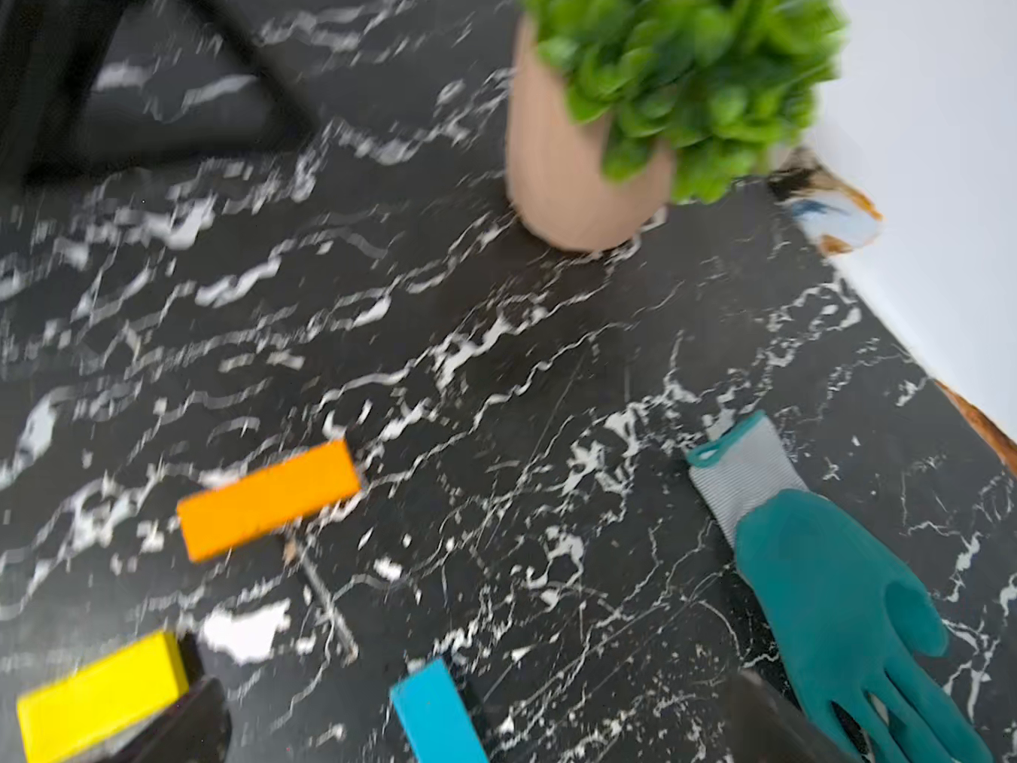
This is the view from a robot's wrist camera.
[request] How wide is the yellow block at (83, 708) from the gripper's point of view?
[reply] 3.0 centimeters.
[request] Who's closer to the camera, the teal-blue block at (449, 752) or the plant?
[reply] The plant.
[request] depth from camera for the yellow block at (83, 708)
[reply] 22.2 centimeters.
